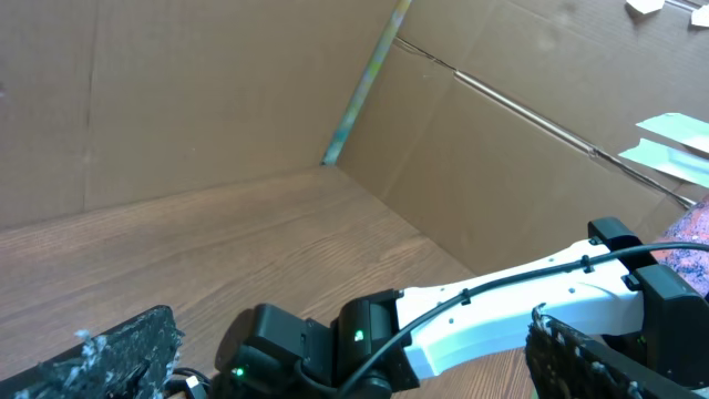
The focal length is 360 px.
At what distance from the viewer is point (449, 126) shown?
997mm

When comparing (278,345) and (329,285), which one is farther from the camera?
(329,285)

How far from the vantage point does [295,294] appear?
69.0 cm

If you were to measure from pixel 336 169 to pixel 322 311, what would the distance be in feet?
2.021

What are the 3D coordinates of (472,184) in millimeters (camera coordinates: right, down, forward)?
(323, -43, 996)

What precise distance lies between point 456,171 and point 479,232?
182 millimetres

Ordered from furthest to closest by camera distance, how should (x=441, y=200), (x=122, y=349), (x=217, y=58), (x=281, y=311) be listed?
1. (x=441, y=200)
2. (x=217, y=58)
3. (x=281, y=311)
4. (x=122, y=349)

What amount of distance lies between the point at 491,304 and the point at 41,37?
61.0 cm

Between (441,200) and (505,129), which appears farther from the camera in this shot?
(441,200)

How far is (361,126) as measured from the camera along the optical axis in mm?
1152

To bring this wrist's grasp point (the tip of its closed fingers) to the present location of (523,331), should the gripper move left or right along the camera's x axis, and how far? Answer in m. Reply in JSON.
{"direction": "right", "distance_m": 0.139}

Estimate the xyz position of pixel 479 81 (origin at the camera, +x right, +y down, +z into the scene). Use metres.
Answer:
(0.319, -0.307, 0.928)

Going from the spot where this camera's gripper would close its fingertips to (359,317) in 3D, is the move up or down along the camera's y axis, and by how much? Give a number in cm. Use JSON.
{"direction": "down", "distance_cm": 7.3}

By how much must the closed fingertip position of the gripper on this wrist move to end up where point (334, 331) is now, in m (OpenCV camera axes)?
(-0.021, 0.097, 0.262)

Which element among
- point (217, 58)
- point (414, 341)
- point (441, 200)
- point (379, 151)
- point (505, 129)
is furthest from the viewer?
point (379, 151)

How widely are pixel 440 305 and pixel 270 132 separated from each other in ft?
2.303

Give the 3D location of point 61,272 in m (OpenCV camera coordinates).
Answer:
(-0.440, 0.107, 0.532)

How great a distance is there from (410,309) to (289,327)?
109mm

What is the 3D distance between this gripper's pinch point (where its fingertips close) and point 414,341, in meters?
0.223

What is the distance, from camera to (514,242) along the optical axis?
0.964 m

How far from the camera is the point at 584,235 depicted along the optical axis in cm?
87.2

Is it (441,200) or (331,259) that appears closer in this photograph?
(331,259)

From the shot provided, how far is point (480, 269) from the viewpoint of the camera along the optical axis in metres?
1.032

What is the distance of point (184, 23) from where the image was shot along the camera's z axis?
576 mm

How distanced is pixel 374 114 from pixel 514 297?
0.893 metres

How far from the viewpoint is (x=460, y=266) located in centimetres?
104.0

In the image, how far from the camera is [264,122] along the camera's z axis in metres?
0.857
